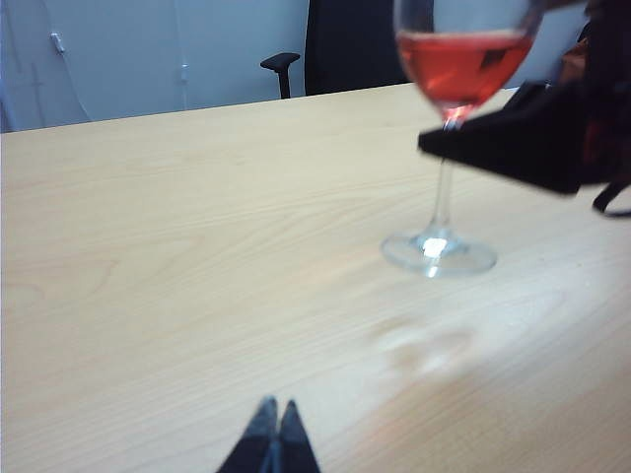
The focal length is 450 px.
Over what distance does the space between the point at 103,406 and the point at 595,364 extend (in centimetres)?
30.5

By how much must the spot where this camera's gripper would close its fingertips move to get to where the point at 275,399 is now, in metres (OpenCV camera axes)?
(-0.019, 0.057, 0.168)

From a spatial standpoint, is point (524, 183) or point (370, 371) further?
point (370, 371)

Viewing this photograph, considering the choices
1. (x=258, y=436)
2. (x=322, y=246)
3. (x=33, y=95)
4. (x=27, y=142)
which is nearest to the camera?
(x=258, y=436)

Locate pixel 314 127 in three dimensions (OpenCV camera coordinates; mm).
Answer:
(-15, -164, 665)

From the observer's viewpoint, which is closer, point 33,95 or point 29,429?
point 29,429

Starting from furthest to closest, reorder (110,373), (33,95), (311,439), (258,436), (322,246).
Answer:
(33,95)
(322,246)
(110,373)
(311,439)
(258,436)

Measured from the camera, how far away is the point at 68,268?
36.2 centimetres

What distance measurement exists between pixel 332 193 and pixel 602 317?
27.3 cm

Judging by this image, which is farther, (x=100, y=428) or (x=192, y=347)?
(x=192, y=347)

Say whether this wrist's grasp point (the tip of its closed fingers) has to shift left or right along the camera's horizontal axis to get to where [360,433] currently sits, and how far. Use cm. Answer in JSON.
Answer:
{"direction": "right", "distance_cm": 2.9}

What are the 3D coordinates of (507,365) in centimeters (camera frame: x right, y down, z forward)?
(11.9, 8.2, 29.1)

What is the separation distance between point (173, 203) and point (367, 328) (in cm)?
25.4

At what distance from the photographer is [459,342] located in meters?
0.307

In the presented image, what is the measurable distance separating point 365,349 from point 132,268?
0.201 m

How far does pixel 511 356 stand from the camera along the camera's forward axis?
298 millimetres

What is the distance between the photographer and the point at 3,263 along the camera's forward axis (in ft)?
1.196

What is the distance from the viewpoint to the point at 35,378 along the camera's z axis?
0.270m

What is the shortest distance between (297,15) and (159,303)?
1938mm

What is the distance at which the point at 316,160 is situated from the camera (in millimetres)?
564

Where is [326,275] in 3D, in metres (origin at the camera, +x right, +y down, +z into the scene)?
(0.002, 0.031, 0.365)

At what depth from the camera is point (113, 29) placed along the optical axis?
1647 mm

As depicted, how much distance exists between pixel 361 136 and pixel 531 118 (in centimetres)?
40.9

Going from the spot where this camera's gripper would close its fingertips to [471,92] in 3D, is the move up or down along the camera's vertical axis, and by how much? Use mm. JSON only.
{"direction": "up", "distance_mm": 118}

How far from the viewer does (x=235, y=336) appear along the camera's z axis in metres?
0.305

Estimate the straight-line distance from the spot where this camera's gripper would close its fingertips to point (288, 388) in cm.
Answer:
18.3

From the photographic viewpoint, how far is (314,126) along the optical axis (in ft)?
2.197
